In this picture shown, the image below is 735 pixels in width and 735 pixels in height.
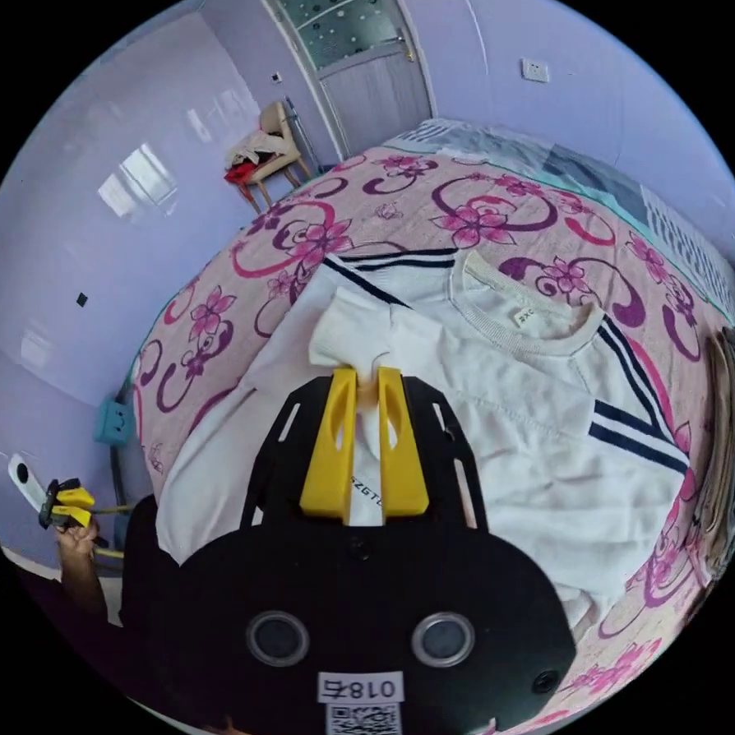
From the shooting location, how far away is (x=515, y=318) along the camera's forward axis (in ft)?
0.709

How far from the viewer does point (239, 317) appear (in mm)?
345

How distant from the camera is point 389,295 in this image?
10.20 inches

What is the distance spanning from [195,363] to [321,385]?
0.354 metres

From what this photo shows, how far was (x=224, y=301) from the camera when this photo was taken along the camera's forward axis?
379 millimetres

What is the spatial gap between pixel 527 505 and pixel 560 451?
57 mm

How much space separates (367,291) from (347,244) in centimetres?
13.9

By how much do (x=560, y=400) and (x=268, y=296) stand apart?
1.326 feet

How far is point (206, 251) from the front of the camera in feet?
5.171

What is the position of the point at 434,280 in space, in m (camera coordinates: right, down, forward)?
(0.083, -0.107, 0.270)

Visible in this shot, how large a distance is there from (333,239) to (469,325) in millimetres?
276

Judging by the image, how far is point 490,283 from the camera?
24.6 cm

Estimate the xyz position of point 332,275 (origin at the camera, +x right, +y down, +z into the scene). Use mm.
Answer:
(-46, -120, 289)

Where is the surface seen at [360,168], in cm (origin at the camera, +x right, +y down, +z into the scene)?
(-1.8, -52.5, 48.1)

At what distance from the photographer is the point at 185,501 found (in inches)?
8.57

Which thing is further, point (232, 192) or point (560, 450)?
point (232, 192)

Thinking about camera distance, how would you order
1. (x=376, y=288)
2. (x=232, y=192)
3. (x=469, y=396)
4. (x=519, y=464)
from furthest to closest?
1. (x=232, y=192)
2. (x=376, y=288)
3. (x=469, y=396)
4. (x=519, y=464)

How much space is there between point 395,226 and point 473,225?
0.404 ft

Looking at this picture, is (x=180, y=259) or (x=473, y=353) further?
(x=180, y=259)

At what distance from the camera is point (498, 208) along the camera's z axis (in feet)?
0.978

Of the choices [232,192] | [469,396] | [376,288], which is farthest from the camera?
[232,192]

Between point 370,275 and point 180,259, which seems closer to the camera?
point 370,275

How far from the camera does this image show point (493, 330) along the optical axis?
219mm
